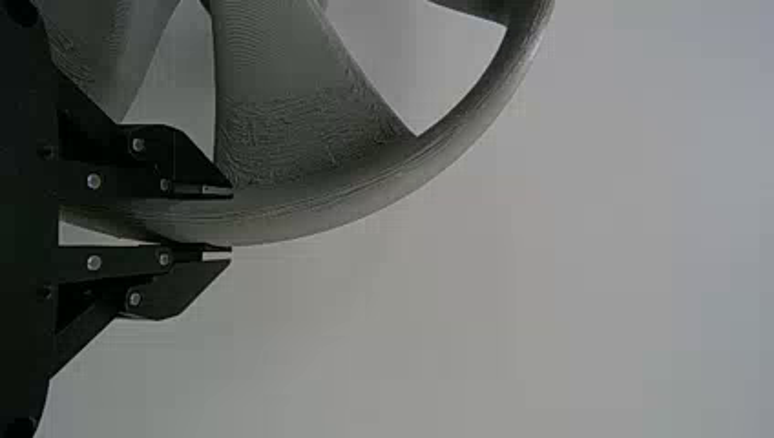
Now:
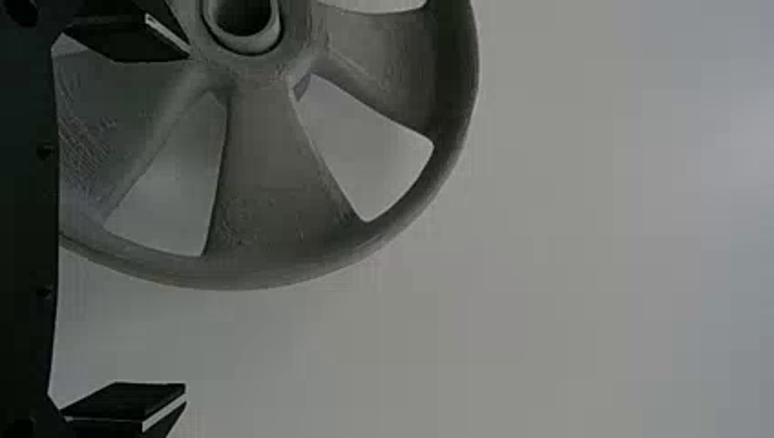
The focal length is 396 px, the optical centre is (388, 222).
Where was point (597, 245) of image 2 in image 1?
[685, 205]
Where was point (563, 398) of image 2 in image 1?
[637, 388]
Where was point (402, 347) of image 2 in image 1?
[441, 320]
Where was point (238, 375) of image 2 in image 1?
[258, 343]
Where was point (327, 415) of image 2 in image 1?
[355, 391]
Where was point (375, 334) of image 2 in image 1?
[409, 304]
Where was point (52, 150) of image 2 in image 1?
on the gripper
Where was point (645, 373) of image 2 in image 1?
[748, 363]
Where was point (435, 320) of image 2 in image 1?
[480, 289]
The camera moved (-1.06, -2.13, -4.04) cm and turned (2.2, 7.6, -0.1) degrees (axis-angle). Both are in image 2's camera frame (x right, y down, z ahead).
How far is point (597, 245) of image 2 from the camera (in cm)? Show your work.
Match in image 1: (685, 205)
Lens distortion: small
Corrected for the turn = (685, 205) rotated by (-2.2, -7.6, 0.1) degrees = (610, 221)
Parallax in y = 221 - 245 = -24 px
Pixels from centre = 221 - 222 = -1 px
Depth = (focal length × move down - pixels from centre × move ahead) / parallax = (396 × (-2.13) - (-1) × (-4.04)) / (-24) = (-843.48 - 4.04) / (-24) = -847.52 / (-24) = 35.3 cm
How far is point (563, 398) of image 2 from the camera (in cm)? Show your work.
Match in image 1: (637, 388)
Lens distortion: small
Corrected for the turn = (637, 388) rotated by (-2.2, -7.6, 0.1) degrees = (572, 394)
Parallax in x = 572 - 563 = 9 px, too small to triangulate
Depth ≈ 32.1 cm
